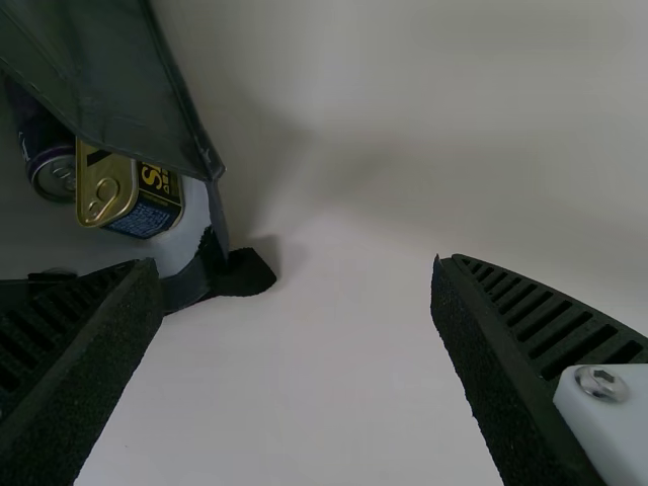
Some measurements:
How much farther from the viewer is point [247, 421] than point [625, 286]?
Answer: 58 mm
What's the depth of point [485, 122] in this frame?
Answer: 228 mm
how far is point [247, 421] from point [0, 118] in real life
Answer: 374 mm
